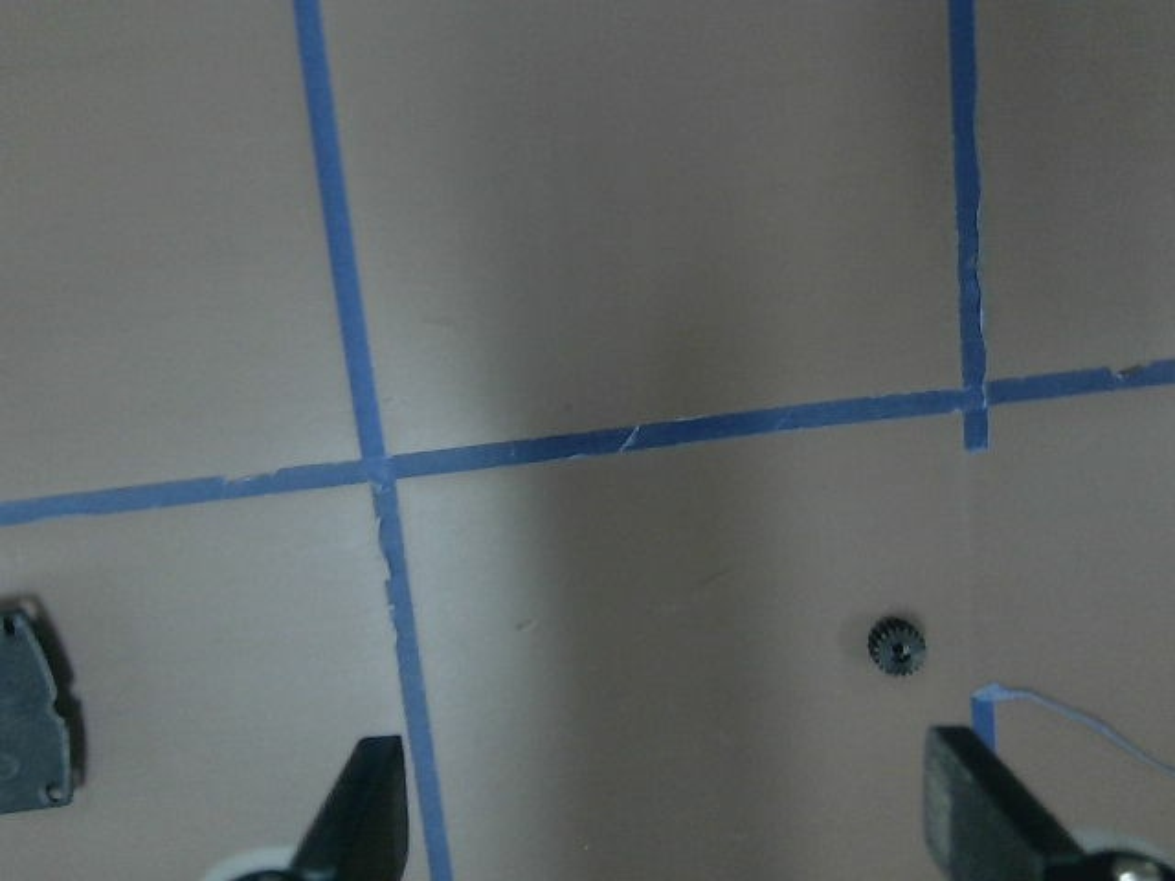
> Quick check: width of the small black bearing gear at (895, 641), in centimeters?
About 2.4 cm across.
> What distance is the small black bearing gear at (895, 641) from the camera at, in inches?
About 14.1 in.
